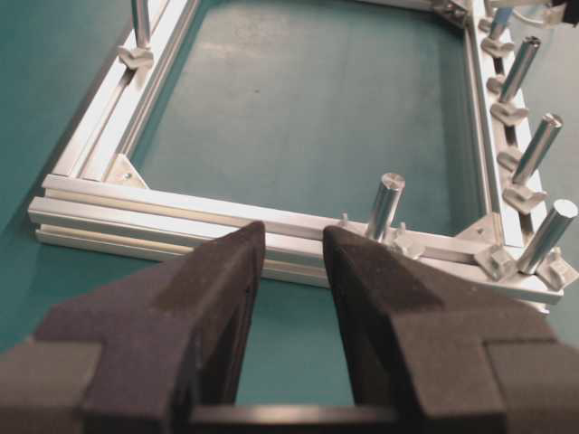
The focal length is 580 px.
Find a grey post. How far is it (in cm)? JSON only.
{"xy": [391, 189], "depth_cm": 28.5}
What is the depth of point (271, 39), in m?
0.501
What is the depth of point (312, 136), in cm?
42.2
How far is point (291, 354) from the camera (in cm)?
30.7
